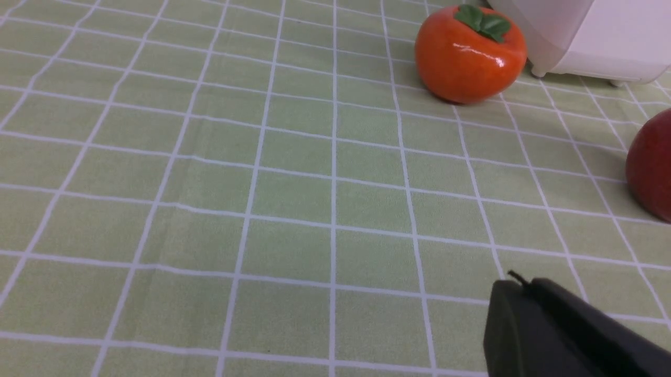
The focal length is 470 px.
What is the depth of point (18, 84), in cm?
29.6
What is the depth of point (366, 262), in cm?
25.7
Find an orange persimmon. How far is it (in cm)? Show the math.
Location: (469, 42)
Edge pixels: (416, 61), (526, 46)
Size in pixels = sqrt((526 - 416)^2 + (61 - 46)^2) = 111 px
True size ≈ 8.4 cm
Distance = focal length * true size / size in pixels = 470 * 8.4 / 111 = 35.6 cm
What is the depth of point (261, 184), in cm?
28.0
